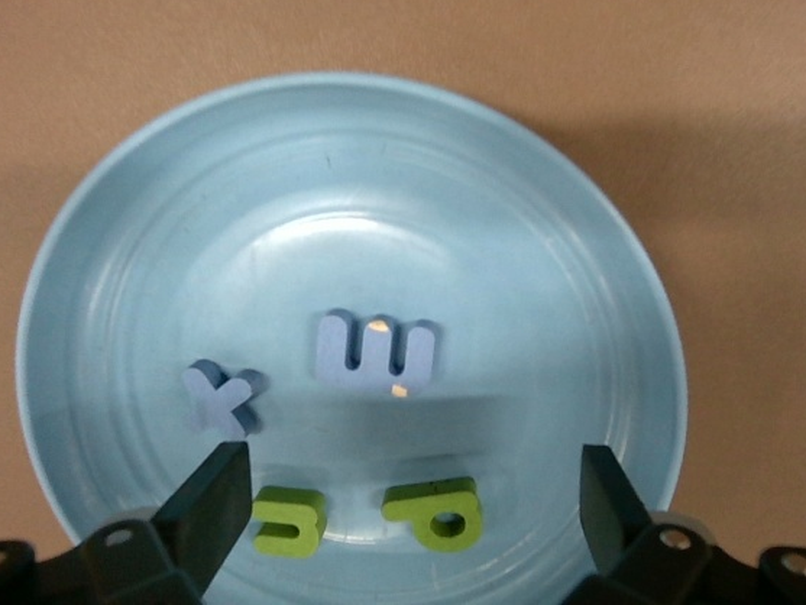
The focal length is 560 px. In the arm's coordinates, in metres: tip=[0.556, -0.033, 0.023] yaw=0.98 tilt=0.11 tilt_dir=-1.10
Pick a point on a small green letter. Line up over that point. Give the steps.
Small green letter: pixel (440, 510)
Where the gripper would land: (423, 436)
Error right in the picture ≈ 0.006 m
Error up in the picture ≈ -0.024 m
Picture right, in the arm's axes = (cos(yaw), sin(yaw)) = (cos(0.98), sin(0.98)) = (0.557, 0.830)
Picture up, in the arm's axes = (-sin(yaw), cos(yaw)) = (-0.830, 0.557)
Move = error right × picture right + error up × picture up = 0.006 × (0.557, 0.830) + (-0.024) × (-0.830, 0.557) = (0.023, -0.008) m
Target = tip + move = (0.556, -0.033) + (0.023, -0.008) = (0.579, -0.041) m
Length of the move = √(0.023² + (-0.008)²) = 0.024 m
Lined up before moving (within 0.02 m)? 0.024 ≥ 0.02, so no
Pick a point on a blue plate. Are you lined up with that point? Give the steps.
Blue plate: pixel (282, 200)
Where the gripper would land: (423, 436)
Error right in the picture ≈ -0.039 m
Error up in the picture ≈ 0.080 m
Picture right, in the arm's axes = (cos(yaw), sin(yaw)) = (cos(0.98), sin(0.98)) = (0.557, 0.830)
Picture up, in the arm's axes = (-sin(yaw), cos(yaw)) = (-0.830, 0.557)
Move = error right × picture right + error up × picture up = -0.039 × (0.557, 0.830) + 0.080 × (-0.830, 0.557) = (-0.088, 0.012) m
Target = tip + move = (0.556, -0.033) + (-0.088, 0.012) = (0.468, -0.021) m
Length of the move = √((-0.088)² + 0.012²) = 0.089 m
Lined up (within 0.02 m)? 0.089 ≥ 0.02, so no
